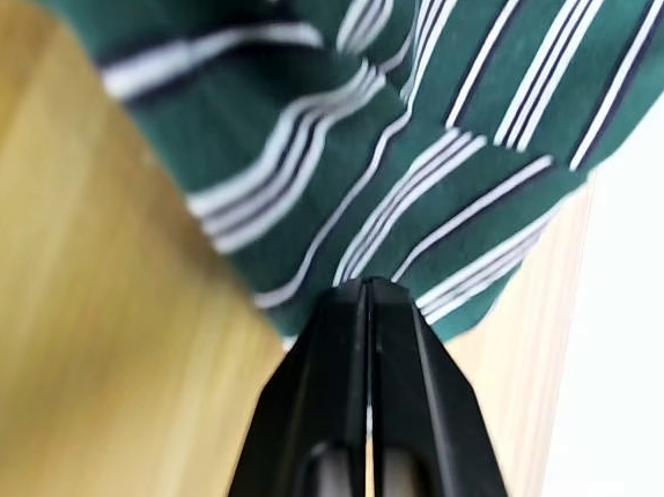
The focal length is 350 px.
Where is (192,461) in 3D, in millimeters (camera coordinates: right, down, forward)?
(-37, 57, 92)

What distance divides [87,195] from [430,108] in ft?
0.33

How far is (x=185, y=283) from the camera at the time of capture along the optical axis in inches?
3.42

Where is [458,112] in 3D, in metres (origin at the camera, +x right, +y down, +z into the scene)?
(0.042, -0.045, 0.119)

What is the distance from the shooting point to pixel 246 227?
0.08m

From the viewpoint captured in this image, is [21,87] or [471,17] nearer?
[21,87]

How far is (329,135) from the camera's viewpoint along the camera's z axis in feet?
0.30

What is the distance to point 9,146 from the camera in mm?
71

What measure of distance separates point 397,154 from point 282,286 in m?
0.05

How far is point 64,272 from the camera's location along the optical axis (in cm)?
7.5

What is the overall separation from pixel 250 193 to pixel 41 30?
0.05m

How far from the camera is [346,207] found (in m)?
0.10

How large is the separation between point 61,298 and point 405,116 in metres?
0.10

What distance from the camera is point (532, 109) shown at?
0.12 m

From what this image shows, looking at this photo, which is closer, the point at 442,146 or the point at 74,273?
the point at 74,273

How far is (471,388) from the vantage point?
2.41 inches

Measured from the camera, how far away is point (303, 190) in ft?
0.29

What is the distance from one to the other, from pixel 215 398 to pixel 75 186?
0.06 meters

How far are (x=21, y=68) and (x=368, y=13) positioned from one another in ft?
0.26

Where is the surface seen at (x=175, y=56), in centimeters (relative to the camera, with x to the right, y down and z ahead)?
(-3.3, -4.0, 7.5)
